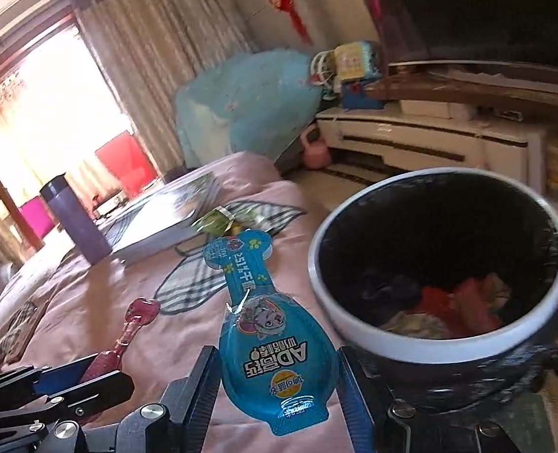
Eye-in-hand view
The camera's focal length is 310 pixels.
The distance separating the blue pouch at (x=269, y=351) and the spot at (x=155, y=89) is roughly 252.4 centimetres.
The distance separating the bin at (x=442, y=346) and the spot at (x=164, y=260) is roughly 36.5 centimetres.
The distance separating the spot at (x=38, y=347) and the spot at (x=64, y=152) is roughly 336.2 centimetres.
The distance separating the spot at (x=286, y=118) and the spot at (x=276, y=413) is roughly 166.4 centimetres.
